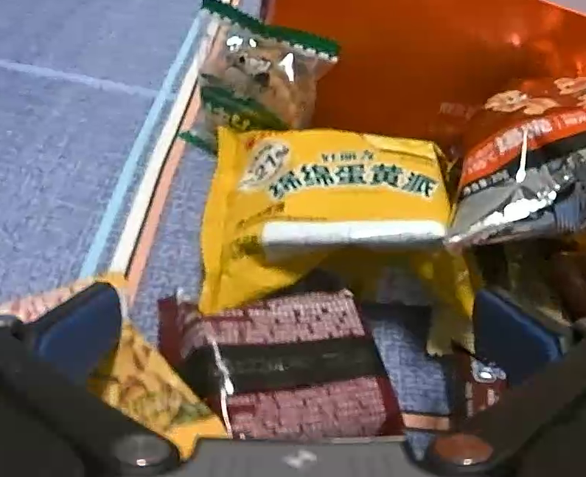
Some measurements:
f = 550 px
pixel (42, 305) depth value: 156 millimeters
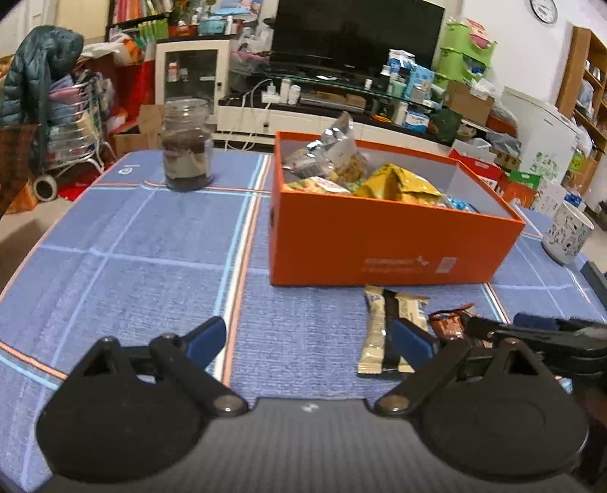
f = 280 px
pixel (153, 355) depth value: 80 millimeters
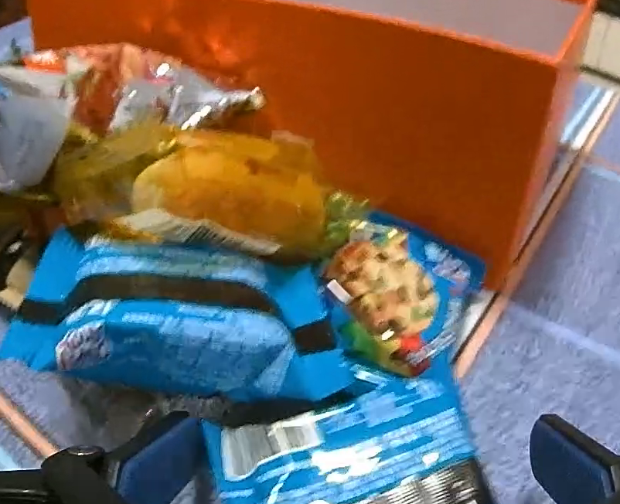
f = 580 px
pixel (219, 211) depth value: 175 millimeters
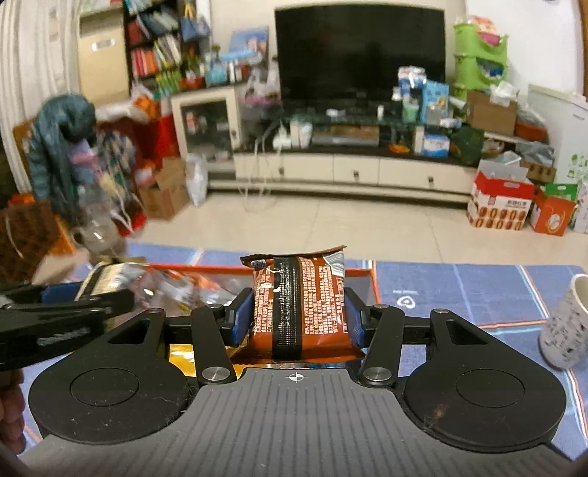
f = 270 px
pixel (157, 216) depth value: 1437 millimeters
